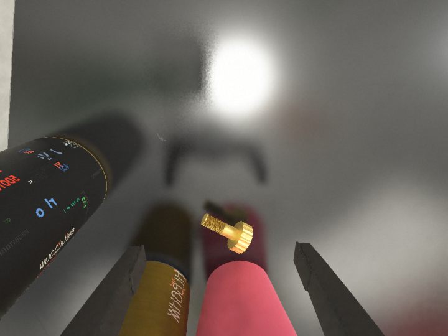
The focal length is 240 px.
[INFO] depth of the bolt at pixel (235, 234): 0.188 meters.
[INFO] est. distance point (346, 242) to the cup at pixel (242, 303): 0.113 meters.
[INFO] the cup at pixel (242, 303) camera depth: 0.168 meters.
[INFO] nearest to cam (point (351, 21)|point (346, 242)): Point (351, 21).
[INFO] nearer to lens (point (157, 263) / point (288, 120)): Point (288, 120).
